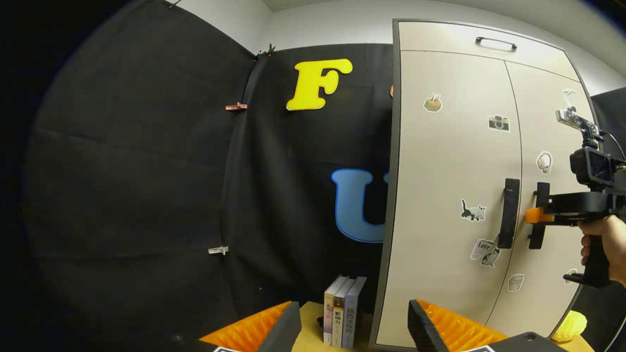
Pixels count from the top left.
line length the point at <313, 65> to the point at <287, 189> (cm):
67.3
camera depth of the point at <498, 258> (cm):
30.0
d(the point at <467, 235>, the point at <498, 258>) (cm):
9.6
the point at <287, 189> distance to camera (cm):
91.8
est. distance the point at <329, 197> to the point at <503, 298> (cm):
72.8
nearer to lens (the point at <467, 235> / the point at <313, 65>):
point at <467, 235>
